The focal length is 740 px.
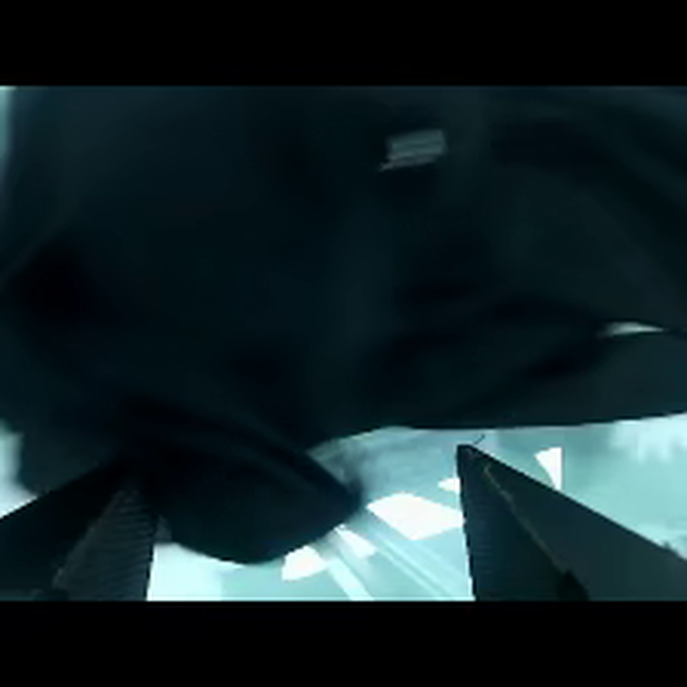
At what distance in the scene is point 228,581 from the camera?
0.299m

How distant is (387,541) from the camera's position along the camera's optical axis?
1.094 ft

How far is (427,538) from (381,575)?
2.8cm

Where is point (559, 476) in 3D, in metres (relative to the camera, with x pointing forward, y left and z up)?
(0.383, -0.124, -0.063)

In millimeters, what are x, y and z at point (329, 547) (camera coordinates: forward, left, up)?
(319, -4, -83)

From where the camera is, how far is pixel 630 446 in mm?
405

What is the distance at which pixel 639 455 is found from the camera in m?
0.410

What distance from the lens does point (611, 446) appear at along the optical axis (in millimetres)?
397

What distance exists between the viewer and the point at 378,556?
0.333 meters

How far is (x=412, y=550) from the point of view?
341 mm

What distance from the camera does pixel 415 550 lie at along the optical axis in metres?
0.343

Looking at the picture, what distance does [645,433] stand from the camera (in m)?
0.409

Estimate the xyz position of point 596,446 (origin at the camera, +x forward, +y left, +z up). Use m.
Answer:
(0.391, -0.147, -0.048)
